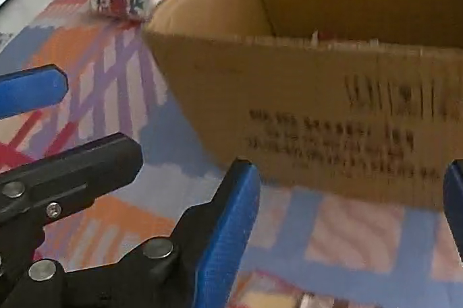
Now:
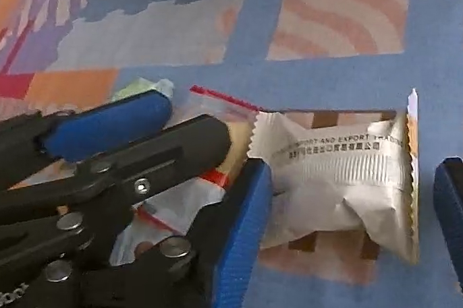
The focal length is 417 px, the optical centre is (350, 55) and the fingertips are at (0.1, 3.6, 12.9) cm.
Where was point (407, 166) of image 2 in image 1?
out of view
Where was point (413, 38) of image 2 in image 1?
[399, 265]
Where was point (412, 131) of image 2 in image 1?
out of view
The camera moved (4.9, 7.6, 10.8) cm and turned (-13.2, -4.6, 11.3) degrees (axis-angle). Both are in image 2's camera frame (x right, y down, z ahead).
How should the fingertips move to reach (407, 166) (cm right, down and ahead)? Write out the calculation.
In image 1: out of view, so can't triangulate
Estimated depth: about 11.0 cm
Right of the camera = (x - centre x) * depth / focal length = (407 - 350) * 11.0 / 417 = 1.5 cm
Down from the camera = (y - centre y) * depth / focal length = (166 - 55) * 11.0 / 417 = 2.9 cm
From the fingertips = (right, down, depth) - fingertips = (1.5, 2.9, 11.0) - (0.1, 3.6, 12.9) = (1.4, -0.7, -1.9) cm
Between the fingers? maybe
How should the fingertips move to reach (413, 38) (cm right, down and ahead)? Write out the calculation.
In image 1: (399, 265)
Lens distortion: too large to triangulate
Estimated depth: about 16.2 cm
Right of the camera = (x - centre x) * depth / focal length = (413 - 350) * 16.2 / 417 = 2.4 cm
Down from the camera = (y - centre y) * depth / focal length = (38 - 55) * 16.2 / 417 = -0.7 cm
From the fingertips = (right, down, depth) - fingertips = (2.4, -0.7, 16.2) - (0.1, 3.6, 12.9) = (2.3, -4.3, 3.3) cm
Between the fingers? no
